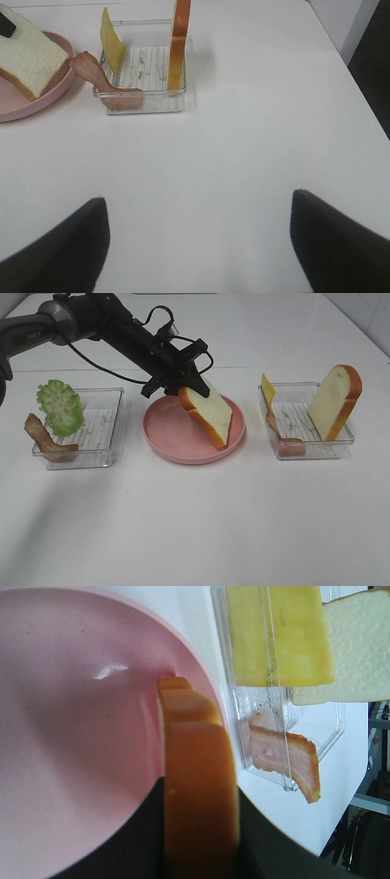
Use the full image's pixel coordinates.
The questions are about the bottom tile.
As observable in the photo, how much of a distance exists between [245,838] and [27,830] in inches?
4.88

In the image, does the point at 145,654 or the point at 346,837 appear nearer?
the point at 145,654

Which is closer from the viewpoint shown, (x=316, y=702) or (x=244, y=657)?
(x=244, y=657)

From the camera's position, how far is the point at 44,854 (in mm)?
159

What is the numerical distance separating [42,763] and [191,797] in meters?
0.111

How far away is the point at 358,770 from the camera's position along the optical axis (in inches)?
23.31

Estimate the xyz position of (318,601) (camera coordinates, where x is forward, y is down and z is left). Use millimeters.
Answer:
(182, -71, -75)

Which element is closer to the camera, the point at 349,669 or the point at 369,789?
the point at 349,669

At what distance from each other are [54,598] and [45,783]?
9.0cm

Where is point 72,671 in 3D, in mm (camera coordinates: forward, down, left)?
(157, -25, 63)

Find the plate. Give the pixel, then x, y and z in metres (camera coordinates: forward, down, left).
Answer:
[73,739], at (0.163, 0.011, 0.065)

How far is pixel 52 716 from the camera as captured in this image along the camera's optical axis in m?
0.154

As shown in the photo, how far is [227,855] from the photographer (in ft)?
0.236

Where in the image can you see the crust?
(198, 787)

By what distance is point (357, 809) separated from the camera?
2130 mm

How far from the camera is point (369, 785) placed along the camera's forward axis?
8.828 ft

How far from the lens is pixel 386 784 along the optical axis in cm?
270.6

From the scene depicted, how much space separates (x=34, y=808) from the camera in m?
0.153

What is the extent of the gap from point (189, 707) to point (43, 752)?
9.2 cm
